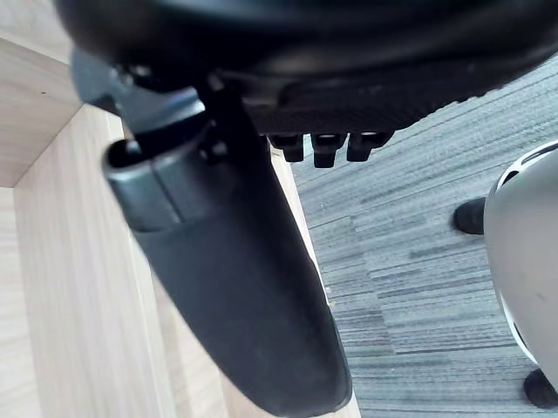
Prompt: Work out which of the point at column 250, row 169 and the point at column 23, row 353 is closer to the camera.
Response: The point at column 250, row 169.

Prompt: How far is the point at column 126, row 254 from where the picture was taken?
Response: ~29.8cm.

Prompt: Is the point at column 71, row 237 at less than 30cm from the camera?
Response: No.

Prompt: Please determine whether the point at column 369, row 224 is closer to the camera than the point at column 266, row 360.
Response: No.

